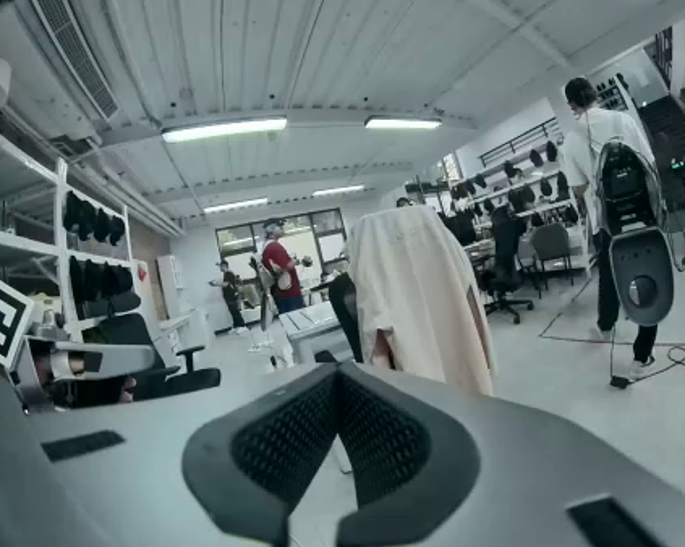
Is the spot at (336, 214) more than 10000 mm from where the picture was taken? nope
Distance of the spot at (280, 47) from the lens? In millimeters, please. Looks like 1521 mm.
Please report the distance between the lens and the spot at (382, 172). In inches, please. Looks like 182.8 in.
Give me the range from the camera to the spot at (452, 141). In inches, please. Looks like 163.4 in.
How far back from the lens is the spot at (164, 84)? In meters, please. That's 1.484 m.
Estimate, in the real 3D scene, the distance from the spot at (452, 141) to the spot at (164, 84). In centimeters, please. roughly 473.3 cm
